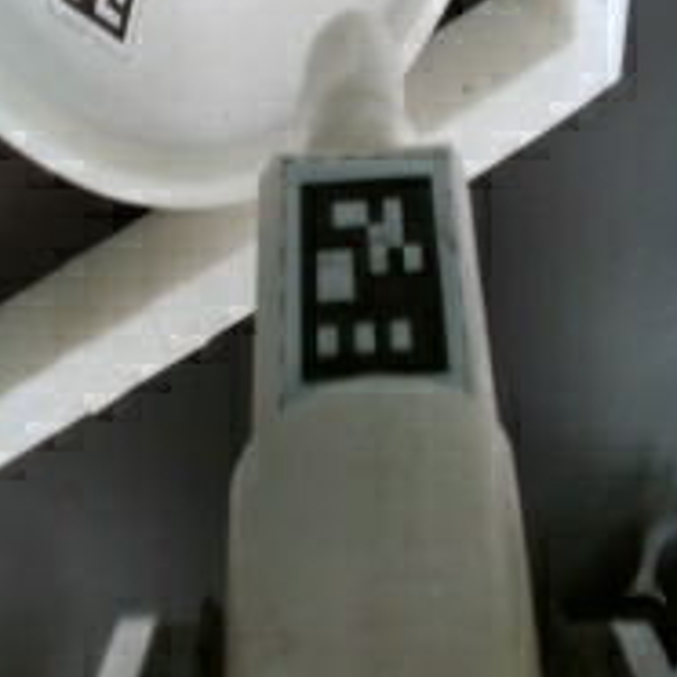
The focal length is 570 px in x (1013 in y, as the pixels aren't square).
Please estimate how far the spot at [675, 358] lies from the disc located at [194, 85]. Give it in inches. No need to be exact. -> ~13 in
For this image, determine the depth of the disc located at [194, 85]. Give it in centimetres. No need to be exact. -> ~21 cm
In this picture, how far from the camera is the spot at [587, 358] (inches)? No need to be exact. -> ~14 in
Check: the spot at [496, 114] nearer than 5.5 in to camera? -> No
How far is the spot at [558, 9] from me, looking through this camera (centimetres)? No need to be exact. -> ~21 cm
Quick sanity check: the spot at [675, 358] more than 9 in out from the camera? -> Yes
